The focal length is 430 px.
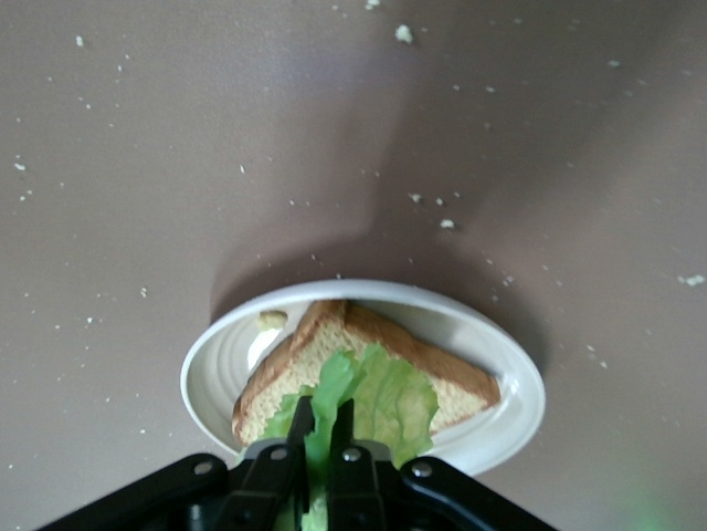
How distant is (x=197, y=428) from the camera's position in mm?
323

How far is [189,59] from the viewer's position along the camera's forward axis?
0.15 meters

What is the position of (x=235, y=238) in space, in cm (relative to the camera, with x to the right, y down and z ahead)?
(-5.6, -1.3, 19.7)

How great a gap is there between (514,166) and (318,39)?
85mm

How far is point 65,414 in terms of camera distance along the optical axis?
0.32m

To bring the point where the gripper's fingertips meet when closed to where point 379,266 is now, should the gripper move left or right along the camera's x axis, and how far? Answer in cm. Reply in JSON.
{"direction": "right", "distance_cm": 2.2}

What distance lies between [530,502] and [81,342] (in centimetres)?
37.6

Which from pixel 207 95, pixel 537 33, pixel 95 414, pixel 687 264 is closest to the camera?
pixel 537 33

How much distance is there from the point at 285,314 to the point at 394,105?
115mm

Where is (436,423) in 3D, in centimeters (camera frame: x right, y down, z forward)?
(4.7, 9.2, 25.1)

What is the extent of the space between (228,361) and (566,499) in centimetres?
31.5

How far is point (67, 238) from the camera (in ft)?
0.67

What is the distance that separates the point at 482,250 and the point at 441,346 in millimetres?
62

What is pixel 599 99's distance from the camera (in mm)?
146

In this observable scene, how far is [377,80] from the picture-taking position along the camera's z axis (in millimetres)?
147

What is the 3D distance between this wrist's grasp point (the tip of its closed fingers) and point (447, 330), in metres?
0.08

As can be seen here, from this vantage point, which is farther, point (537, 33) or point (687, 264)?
point (687, 264)

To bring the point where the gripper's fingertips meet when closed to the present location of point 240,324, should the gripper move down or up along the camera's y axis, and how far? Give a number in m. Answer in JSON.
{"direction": "up", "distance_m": 0.031}

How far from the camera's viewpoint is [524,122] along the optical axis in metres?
0.15

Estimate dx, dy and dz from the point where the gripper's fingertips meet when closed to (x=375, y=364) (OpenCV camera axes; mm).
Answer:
(18, -22, 2)

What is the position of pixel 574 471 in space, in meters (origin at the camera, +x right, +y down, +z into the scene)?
(0.169, 0.158, 0.327)

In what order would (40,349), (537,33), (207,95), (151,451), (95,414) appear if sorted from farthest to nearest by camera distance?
(151,451) > (95,414) > (40,349) > (207,95) > (537,33)

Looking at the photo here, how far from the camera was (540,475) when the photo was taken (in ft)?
1.10

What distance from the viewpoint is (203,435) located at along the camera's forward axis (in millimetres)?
329

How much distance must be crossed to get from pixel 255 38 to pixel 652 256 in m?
0.19

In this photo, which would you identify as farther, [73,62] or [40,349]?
[40,349]
